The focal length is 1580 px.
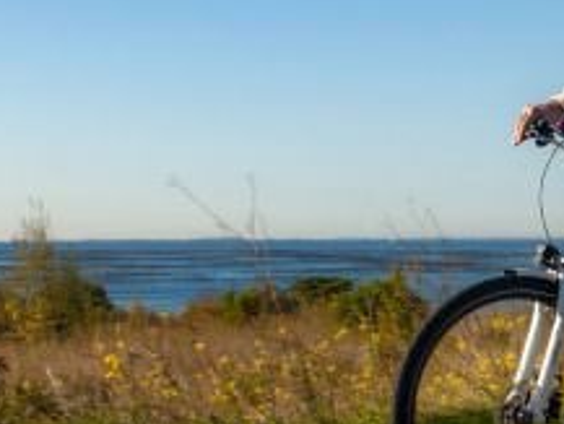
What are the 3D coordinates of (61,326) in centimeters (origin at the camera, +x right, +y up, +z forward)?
(-204, -107, 1513)

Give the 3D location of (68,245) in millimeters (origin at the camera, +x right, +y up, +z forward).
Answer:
(-2151, -344, 16520)

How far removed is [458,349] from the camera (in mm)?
5468

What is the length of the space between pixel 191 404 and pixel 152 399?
239 millimetres

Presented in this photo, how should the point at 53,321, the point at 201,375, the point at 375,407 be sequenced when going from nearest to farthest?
the point at 375,407
the point at 201,375
the point at 53,321

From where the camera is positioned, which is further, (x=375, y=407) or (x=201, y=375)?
(x=201, y=375)

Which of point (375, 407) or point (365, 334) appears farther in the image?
point (365, 334)

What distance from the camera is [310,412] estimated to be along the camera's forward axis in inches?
295

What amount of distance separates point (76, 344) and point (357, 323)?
4.19 m

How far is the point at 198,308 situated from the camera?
2753cm

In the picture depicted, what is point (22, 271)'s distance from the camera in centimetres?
1740

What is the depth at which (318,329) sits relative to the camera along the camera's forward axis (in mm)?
10260

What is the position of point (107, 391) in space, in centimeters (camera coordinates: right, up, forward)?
(-93, -96, 870)

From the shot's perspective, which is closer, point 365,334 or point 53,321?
point 365,334

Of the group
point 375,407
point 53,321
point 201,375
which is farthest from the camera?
point 53,321

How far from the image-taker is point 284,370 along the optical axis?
8.38 meters

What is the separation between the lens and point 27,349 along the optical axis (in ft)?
45.2

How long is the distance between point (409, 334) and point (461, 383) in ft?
12.5

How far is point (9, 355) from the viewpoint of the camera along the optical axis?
15264 mm

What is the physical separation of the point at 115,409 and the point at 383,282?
2839mm

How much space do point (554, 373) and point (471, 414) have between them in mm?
1249

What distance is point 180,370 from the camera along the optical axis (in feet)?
30.5

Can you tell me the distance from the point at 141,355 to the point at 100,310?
652cm
